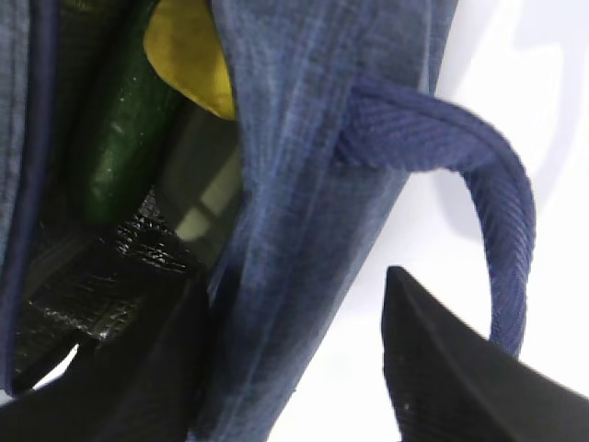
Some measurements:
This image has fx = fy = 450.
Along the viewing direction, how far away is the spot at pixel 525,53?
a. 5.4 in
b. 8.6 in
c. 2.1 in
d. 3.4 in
b.
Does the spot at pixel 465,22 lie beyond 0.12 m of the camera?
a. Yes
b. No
a.
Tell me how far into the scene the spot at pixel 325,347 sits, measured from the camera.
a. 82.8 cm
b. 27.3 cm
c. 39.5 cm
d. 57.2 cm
b.
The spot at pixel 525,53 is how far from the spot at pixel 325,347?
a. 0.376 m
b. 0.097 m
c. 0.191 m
c.
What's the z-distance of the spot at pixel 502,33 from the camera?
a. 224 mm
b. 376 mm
a.
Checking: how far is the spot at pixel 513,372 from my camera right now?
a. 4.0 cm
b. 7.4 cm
b.
